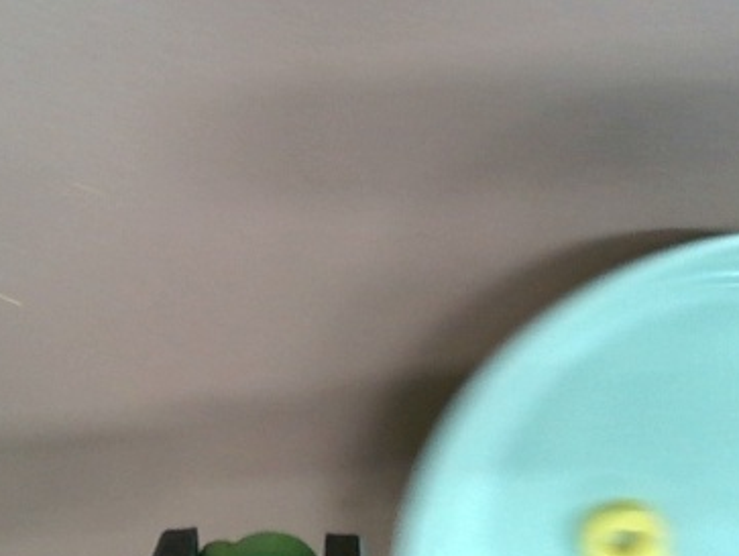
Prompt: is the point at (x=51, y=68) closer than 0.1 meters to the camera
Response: no

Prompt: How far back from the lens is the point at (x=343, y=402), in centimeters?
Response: 23.6 centimeters

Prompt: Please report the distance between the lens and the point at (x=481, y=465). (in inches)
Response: 9.3 inches

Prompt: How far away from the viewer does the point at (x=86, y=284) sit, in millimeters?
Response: 216 millimeters

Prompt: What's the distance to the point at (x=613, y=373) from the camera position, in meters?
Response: 0.237 meters

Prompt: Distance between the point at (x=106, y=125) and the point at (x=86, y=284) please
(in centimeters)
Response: 4.5 centimeters

